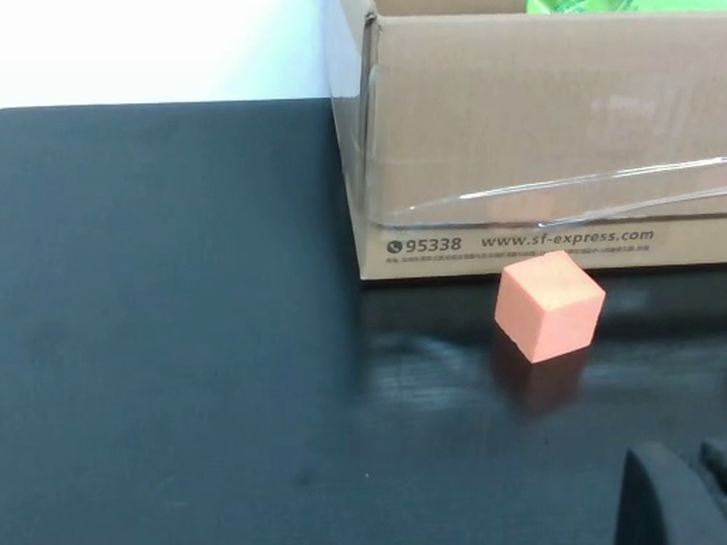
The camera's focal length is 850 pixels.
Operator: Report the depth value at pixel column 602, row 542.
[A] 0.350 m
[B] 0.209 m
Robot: A
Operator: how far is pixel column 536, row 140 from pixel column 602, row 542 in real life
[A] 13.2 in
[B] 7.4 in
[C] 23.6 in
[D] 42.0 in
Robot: B
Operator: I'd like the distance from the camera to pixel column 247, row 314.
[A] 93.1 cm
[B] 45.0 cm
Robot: B
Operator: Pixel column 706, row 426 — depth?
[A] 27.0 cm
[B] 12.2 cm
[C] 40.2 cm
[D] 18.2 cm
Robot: C
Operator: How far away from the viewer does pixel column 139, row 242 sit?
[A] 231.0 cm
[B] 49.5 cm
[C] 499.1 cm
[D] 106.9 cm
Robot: B
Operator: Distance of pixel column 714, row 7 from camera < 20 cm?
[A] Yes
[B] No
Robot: B
